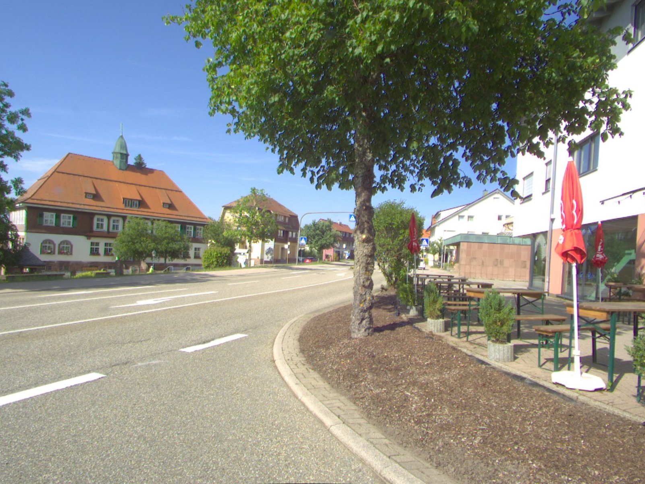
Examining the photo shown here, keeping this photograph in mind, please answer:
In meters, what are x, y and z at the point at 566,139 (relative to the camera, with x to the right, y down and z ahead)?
(4.29, -1.73, 7.21)

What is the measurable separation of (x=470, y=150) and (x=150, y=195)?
65.8 metres

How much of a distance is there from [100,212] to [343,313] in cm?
5810

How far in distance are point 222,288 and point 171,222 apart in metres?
53.6

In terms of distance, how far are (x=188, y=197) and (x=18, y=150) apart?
180 feet

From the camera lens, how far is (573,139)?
7.02 meters

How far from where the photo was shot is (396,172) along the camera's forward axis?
25.7 feet

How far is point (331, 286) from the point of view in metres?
19.9

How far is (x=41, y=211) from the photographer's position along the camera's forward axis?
51.7 meters

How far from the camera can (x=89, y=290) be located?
45.1 ft

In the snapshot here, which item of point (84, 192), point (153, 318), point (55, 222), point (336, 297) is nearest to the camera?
point (153, 318)

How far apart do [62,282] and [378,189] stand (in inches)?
544

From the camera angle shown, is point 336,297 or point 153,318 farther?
point 336,297

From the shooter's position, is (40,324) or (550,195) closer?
(40,324)

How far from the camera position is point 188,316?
30.7 feet

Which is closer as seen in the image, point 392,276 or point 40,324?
point 40,324

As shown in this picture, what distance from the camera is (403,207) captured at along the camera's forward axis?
56.1 feet

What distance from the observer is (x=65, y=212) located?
53.7m

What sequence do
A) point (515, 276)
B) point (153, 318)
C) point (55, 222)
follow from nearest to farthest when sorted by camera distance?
point (153, 318) < point (515, 276) < point (55, 222)

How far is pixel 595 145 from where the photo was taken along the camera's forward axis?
13.8 m

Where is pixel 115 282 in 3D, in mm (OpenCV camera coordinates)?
(-9069, 1705, 16923)

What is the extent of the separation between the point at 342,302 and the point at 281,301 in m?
1.99

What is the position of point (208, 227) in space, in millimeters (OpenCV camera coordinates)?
(-18523, -2295, 63482)
